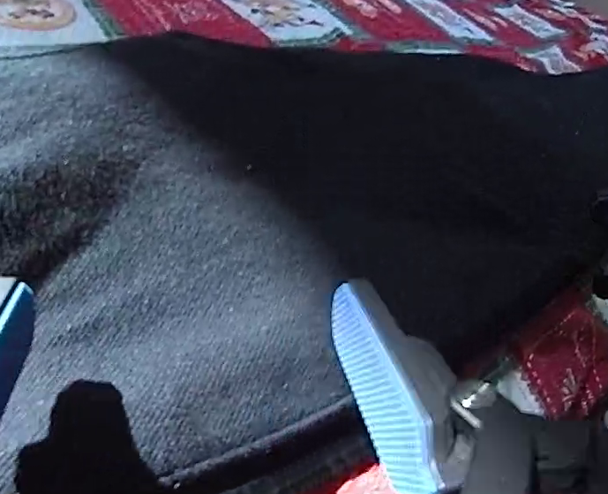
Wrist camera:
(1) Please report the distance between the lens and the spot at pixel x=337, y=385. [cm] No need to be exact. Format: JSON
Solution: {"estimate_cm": 16}
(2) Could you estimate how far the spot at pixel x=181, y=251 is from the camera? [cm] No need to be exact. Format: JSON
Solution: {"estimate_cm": 16}
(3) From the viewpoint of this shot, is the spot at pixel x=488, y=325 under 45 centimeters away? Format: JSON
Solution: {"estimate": true}
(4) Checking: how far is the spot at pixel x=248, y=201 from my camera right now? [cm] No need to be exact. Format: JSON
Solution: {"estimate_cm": 18}
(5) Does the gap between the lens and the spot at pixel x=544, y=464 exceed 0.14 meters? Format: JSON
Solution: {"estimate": false}
